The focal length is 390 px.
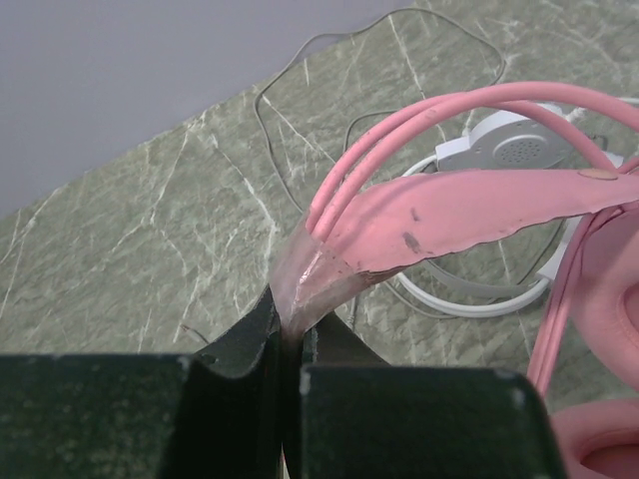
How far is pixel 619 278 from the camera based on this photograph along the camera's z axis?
0.153 meters

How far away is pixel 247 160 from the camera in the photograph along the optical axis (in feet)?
1.794

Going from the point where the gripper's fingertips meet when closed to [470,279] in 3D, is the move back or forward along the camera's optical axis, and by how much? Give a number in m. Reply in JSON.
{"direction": "forward", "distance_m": 0.251}

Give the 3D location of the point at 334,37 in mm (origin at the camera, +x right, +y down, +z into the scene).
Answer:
(26, -323, 613)

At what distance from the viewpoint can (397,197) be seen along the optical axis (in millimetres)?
117

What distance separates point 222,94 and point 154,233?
24.6 cm

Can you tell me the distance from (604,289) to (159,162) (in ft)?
1.890

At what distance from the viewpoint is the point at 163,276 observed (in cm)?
49.2

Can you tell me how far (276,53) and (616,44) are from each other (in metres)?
0.457

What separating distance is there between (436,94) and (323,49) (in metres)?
0.206

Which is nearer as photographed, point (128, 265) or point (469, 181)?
point (469, 181)

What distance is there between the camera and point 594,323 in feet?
0.540

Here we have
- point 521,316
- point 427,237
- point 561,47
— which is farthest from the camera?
point 561,47

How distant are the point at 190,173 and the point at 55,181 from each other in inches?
9.26

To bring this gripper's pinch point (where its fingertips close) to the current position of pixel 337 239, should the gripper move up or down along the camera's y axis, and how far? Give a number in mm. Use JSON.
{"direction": "up", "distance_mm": 19}

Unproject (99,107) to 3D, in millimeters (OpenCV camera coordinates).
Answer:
(-311, -192, 551)

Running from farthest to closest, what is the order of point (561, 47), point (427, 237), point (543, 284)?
1. point (561, 47)
2. point (543, 284)
3. point (427, 237)

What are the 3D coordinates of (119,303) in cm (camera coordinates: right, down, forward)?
(-25.1, 7.8, 49.0)

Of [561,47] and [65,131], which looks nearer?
[561,47]

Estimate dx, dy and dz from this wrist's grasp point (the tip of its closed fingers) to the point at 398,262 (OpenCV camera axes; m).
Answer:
(0.027, -0.012, -0.046)

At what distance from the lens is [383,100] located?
0.537 m

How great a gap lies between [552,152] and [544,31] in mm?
246

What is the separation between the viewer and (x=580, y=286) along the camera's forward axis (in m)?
0.164

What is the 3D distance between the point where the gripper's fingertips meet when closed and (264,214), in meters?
0.359

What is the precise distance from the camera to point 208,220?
51.5 cm

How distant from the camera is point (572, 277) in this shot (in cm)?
16.1

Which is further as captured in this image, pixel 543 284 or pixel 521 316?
pixel 521 316
